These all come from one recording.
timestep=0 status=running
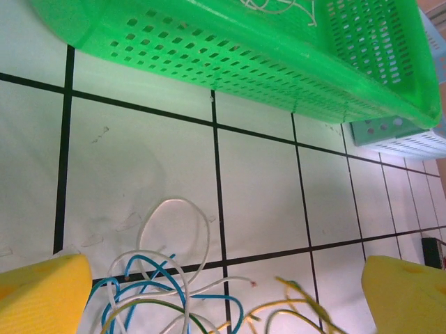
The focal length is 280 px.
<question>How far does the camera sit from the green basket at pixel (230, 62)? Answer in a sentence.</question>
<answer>I'd estimate 15.1 cm.</answer>
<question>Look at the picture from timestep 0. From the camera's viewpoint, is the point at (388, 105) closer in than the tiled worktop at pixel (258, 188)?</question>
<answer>Yes</answer>
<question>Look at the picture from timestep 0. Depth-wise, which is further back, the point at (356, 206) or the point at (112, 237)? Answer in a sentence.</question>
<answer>The point at (356, 206) is the more distant one.</answer>
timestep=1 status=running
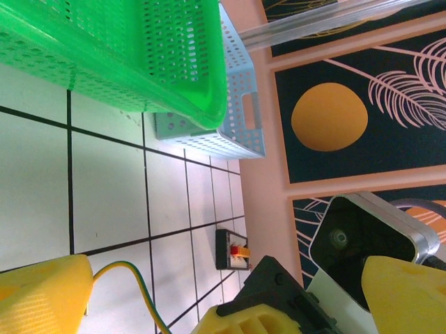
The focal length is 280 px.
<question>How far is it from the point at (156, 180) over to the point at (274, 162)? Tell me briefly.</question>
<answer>Looks like 45.4 cm.</answer>
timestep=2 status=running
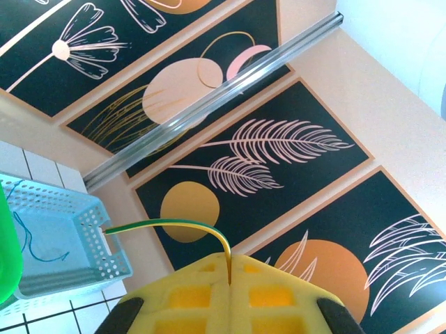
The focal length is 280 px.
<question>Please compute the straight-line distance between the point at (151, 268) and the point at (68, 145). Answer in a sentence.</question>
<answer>It's about 40.1 cm.</answer>
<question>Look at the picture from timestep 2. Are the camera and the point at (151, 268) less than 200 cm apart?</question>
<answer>Yes</answer>
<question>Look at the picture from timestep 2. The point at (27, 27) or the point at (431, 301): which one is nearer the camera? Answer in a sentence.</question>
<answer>The point at (27, 27) is nearer the lens.</answer>
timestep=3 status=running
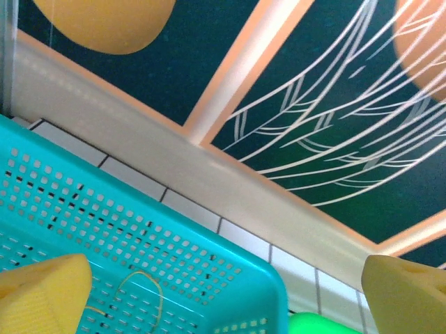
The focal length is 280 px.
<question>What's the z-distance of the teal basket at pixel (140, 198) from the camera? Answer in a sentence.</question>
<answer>Its depth is about 26.3 cm.</answer>
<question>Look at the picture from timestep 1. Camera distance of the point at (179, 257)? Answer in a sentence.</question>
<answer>The depth is 35.1 cm.</answer>
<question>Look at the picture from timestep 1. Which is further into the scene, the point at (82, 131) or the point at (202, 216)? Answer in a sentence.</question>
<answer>The point at (202, 216) is further.</answer>
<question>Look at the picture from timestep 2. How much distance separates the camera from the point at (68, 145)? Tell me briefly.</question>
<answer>About 72.3 cm.</answer>
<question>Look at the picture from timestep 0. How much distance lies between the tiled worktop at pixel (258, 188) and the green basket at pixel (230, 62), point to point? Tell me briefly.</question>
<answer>Roughly 10.7 cm in a straight line.</answer>
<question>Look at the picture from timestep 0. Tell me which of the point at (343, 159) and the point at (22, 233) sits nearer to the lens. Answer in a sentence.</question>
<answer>The point at (22, 233) is in front.</answer>
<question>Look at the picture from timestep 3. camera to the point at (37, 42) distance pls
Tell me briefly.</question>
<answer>Somewhere near 32.0 cm.</answer>
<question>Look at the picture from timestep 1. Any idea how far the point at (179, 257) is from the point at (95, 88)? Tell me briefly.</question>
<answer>Looks like 23.5 cm.</answer>
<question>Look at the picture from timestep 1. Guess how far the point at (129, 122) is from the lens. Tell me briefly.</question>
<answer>29.1 cm or so.</answer>
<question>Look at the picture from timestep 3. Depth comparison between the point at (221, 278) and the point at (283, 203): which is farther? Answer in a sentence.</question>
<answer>The point at (283, 203) is the more distant one.</answer>
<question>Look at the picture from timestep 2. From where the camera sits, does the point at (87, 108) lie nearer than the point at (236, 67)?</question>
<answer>Yes</answer>
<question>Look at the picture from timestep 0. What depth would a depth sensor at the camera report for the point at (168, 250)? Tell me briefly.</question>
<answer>16.4 cm from the camera.</answer>
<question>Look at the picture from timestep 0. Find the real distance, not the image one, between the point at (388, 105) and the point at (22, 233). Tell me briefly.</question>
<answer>roughly 21.7 cm</answer>
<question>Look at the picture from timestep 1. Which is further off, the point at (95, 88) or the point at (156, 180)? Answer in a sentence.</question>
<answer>I think the point at (156, 180).</answer>
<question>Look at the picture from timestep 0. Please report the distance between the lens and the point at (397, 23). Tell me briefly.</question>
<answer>Maybe 29.8 cm.</answer>
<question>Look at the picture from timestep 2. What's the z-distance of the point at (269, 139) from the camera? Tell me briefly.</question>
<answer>Roughly 80.4 cm.</answer>
